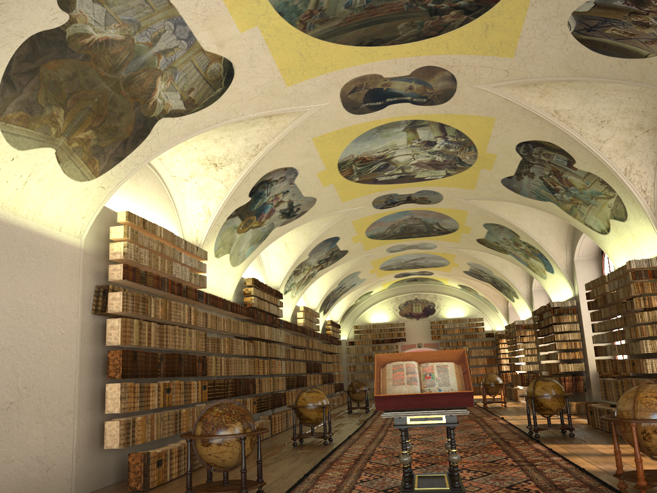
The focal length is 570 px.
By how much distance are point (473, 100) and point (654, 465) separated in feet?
25.3

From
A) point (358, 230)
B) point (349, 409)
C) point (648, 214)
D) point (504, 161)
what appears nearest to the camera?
point (648, 214)

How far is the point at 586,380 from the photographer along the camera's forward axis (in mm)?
19649

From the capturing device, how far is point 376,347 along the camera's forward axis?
123 ft

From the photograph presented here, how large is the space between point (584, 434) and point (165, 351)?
33.2 ft

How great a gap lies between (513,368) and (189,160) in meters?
22.1

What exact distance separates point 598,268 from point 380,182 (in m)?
8.61

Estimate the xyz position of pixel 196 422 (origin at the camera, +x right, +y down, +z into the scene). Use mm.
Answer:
(-1873, 2331, 8081)

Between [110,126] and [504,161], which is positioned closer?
[110,126]

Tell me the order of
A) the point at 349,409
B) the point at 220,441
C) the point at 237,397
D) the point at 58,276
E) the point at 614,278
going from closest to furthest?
the point at 220,441
the point at 58,276
the point at 614,278
the point at 237,397
the point at 349,409

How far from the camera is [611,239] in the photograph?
1515 cm

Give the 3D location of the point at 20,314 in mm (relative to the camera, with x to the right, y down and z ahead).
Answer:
(-4354, 795, 8034)

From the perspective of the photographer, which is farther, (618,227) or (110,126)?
(618,227)

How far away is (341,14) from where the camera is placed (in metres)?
9.26

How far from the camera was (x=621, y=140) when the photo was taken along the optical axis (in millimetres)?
12188

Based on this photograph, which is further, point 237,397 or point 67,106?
point 237,397

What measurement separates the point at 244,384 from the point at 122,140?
8.50 metres

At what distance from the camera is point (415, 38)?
33.2 ft

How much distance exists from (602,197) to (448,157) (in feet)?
13.3

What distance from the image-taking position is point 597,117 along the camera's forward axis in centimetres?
1188

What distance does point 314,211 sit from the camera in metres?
18.2

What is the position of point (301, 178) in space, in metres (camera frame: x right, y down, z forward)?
(-0.74, -2.14, 15.40)

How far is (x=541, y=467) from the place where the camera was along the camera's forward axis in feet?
31.2
